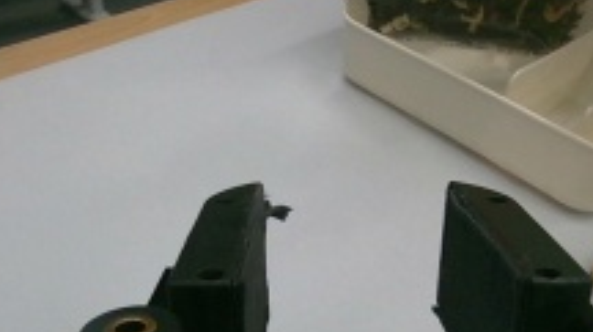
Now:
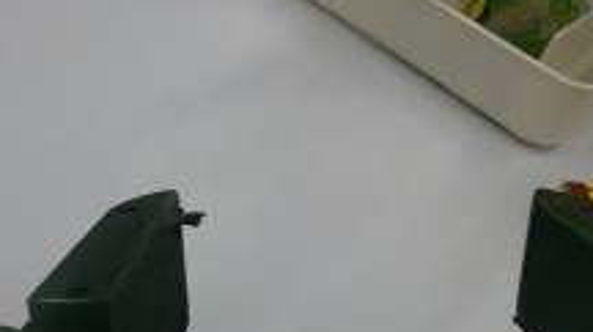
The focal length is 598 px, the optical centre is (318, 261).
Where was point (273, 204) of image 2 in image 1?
[338, 265]
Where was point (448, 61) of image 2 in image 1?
[492, 139]
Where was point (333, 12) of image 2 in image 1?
[386, 101]
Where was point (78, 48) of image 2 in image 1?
[167, 135]
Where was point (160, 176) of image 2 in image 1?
hidden
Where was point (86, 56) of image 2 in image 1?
[174, 142]
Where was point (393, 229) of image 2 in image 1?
hidden
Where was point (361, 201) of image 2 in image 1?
[417, 262]
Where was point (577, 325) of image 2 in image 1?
on the gripper
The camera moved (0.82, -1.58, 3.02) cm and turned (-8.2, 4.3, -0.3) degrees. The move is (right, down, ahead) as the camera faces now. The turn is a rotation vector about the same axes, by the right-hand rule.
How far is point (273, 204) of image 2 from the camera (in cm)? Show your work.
Match in image 1: (338, 265)
Lens distortion: small
Corrected for the turn = (338, 265) rotated by (8.2, -4.3, 0.3) degrees = (293, 179)
Shift in y = 179 - 204 = -25 px
Pixels from centre = 179 - 261 = -82 px
Depth = (focal length · move down - pixels from centre · move ahead) / shift = (598 · (-1.58) - (-82) · 3.02) / (-25) = (-944.84 - (-247.64)) / (-25) = -697.2 / (-25) = 27.9 cm
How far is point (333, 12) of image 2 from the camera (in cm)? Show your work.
Match in image 1: (386, 101)
Lens distortion: small
Corrected for the turn = (386, 101) rotated by (8.2, -4.3, 0.3) degrees = (344, 6)
Shift in x = 344 - 333 = 11 px
Pixels from centre = 344 - 318 = 26 px
Depth = (focal length · move right - pixels from centre · move ahead) / shift = (598 · 0.82 - 26 · 3.02) / 11 = (490.36 - 78.52) / 11 = 411.84 / 11 = 37.4 cm
